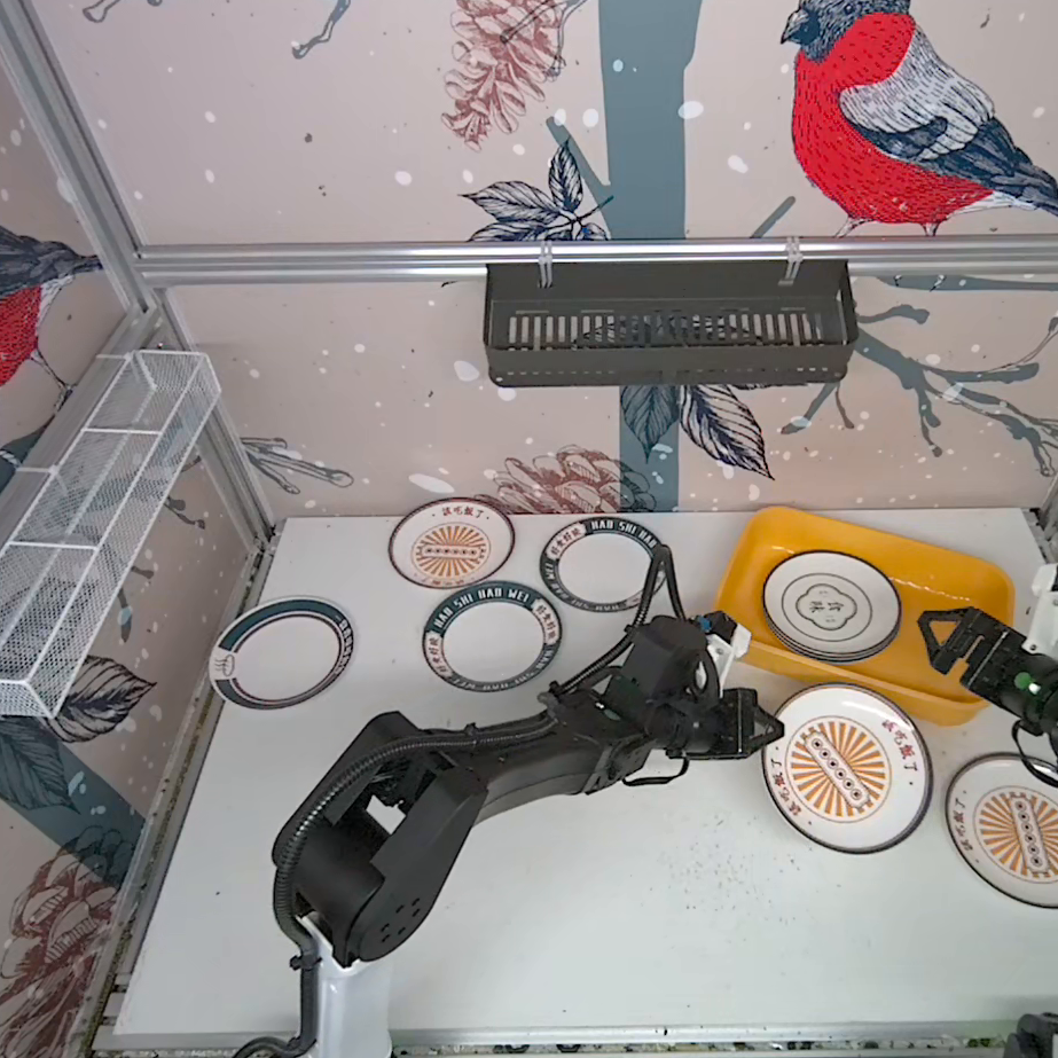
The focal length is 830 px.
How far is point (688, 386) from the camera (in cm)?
111.4
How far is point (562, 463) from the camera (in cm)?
120.1
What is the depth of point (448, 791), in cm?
50.6
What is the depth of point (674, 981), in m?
0.84
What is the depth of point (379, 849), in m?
0.50
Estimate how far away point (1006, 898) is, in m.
0.86
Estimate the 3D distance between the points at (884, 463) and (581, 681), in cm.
67.4
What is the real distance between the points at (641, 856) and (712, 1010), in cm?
16.5
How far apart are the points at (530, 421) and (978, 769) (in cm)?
71.4
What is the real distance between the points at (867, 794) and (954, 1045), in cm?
24.5
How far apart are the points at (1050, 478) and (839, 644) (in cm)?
45.2
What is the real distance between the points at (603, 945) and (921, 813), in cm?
34.9
